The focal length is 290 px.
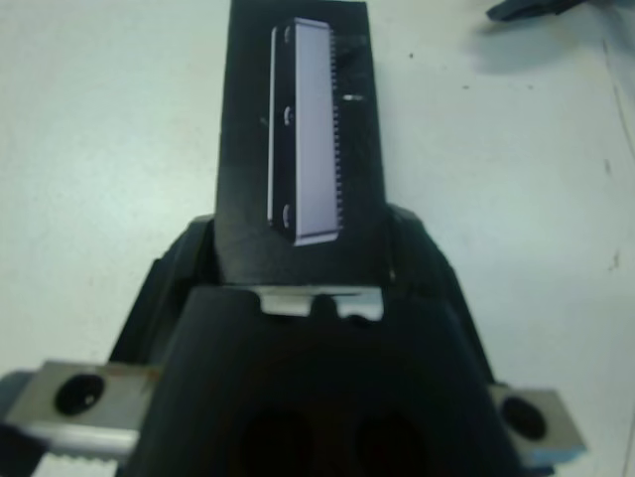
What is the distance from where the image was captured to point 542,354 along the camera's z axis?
0.442 feet

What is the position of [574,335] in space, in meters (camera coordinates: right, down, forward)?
(0.132, 0.046, 0.137)

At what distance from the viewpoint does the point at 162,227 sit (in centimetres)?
12.1

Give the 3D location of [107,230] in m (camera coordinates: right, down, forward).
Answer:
(-0.078, -0.004, 0.119)

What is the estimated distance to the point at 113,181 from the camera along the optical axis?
12.1 cm

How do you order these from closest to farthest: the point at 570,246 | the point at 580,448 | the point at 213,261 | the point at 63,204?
the point at 580,448 → the point at 213,261 → the point at 63,204 → the point at 570,246

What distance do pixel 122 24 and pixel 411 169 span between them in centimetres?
14.3

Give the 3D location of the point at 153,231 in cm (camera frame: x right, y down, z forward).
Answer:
(-6.1, -0.4, 12.1)

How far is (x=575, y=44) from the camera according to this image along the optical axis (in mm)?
151

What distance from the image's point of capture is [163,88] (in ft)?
0.41

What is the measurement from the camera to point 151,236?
0.396 ft

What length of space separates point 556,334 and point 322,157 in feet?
0.46

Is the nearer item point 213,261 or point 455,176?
point 213,261

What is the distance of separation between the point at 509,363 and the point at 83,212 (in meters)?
0.20

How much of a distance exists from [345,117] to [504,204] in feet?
0.31

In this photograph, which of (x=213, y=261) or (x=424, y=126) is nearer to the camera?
(x=213, y=261)

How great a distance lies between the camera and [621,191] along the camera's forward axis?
0.481 feet

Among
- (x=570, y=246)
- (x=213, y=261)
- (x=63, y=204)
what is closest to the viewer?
(x=213, y=261)

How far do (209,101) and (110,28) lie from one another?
0.177ft

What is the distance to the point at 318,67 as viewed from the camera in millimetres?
103

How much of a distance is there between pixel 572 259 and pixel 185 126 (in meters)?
0.19

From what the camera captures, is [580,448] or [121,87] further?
[121,87]

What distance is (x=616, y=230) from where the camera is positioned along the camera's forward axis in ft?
0.47
